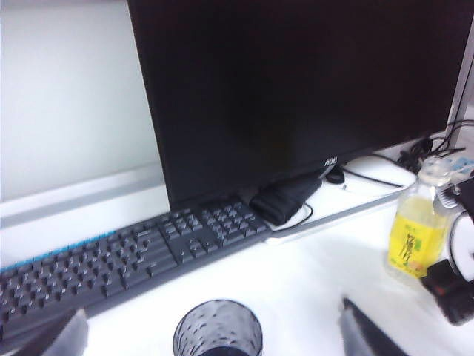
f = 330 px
the black keyboard near column 127, row 256 or the cup near column 218, row 328 closer to fingers
[A] the cup
[B] the black keyboard
A
